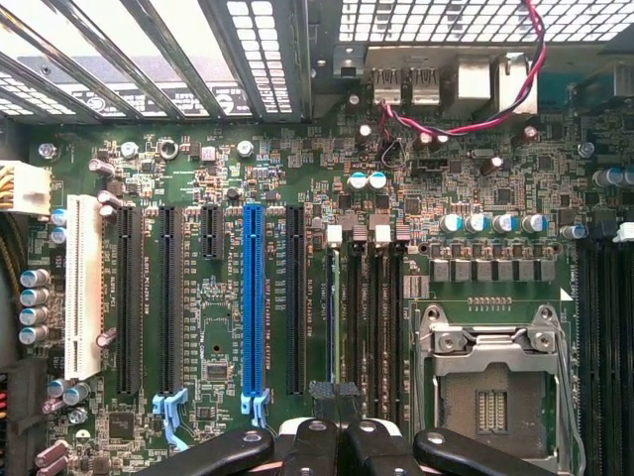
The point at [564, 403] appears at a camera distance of 18.9 cm.
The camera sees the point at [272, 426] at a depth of 19.1 cm.
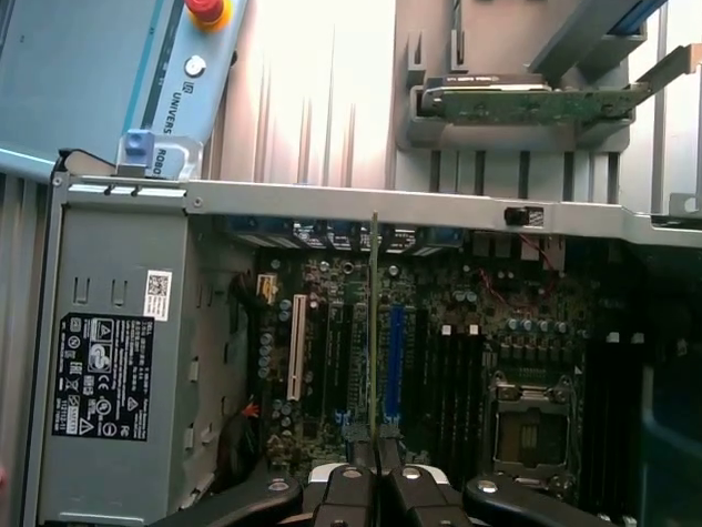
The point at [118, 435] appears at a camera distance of 22.3 cm.
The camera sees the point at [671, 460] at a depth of 32.3 cm.
